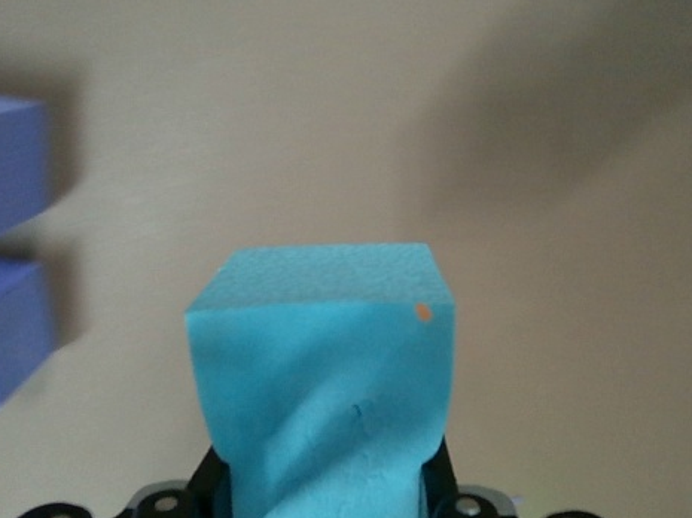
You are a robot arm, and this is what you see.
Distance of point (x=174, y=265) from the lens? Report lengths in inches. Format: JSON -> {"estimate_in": 13.1}
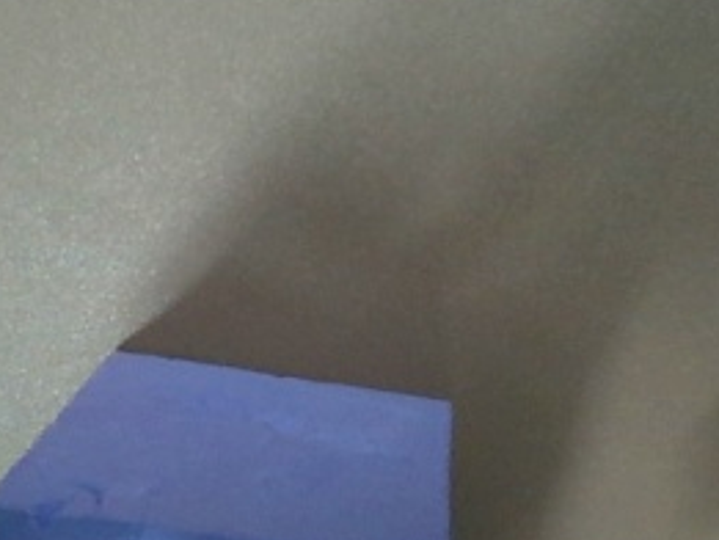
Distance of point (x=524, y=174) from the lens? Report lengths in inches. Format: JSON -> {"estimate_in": 7.1}
